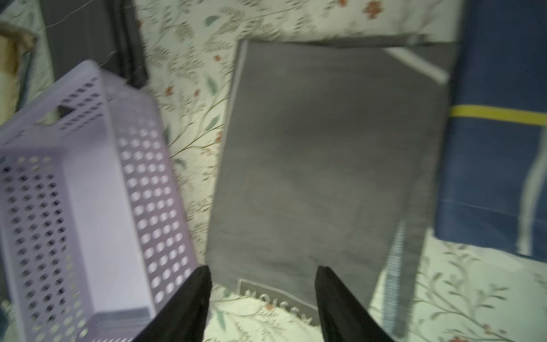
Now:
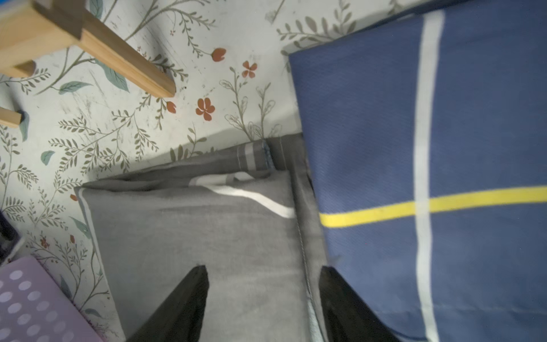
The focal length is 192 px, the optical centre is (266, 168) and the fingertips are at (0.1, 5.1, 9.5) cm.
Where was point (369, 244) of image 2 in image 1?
[496, 141]
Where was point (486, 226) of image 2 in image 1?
out of view
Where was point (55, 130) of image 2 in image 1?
[230, 1]
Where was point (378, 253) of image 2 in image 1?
[501, 152]
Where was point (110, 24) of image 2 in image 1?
out of view
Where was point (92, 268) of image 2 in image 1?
[201, 122]
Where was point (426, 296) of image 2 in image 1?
[529, 207]
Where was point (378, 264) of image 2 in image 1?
[496, 162]
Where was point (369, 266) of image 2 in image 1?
[487, 161]
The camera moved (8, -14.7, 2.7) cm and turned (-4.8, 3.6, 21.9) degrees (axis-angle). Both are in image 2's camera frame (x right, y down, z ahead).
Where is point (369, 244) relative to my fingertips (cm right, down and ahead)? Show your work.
In image 1: (496, 141)
Lens distortion: small
Corrected for the turn = (496, 141) rotated by (4.8, -3.6, -21.9) degrees = (448, 48)
Shift in y = 48 − 244 = -196 px
Pixels from centre = 48 − 168 = -120 px
Depth = (focal length × move down − pixels from centre × move ahead) ÷ shift = (192 × (-14.7) − (-120) × 2.7) ÷ (-196) = (-2822.4 − (-324)) ÷ (-196) = -2498.4 ÷ (-196) = 12.7 cm
Right of the camera ≈ 6.8 cm
Down from the camera ≈ 4.7 cm
Offset = (right, down, depth) − fingertips = (6.8, 4.7, 12.7) − (0.1, 5.1, 9.5) = (6.7, -0.4, 3.2) cm
Would closing now pinch that exact spot? no
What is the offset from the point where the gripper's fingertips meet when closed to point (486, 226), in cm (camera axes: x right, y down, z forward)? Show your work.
In image 1: out of view, so can't triangulate
Estimated depth ≈ 11.6 cm
Right of the camera ≈ 13.4 cm
Down from the camera ≈ 3.3 cm
Offset = (right, down, depth) − fingertips = (13.4, 3.3, 11.6) − (0.1, 5.1, 9.5) = (13.3, -1.8, 2.1) cm
Would closing now pinch that exact spot? no
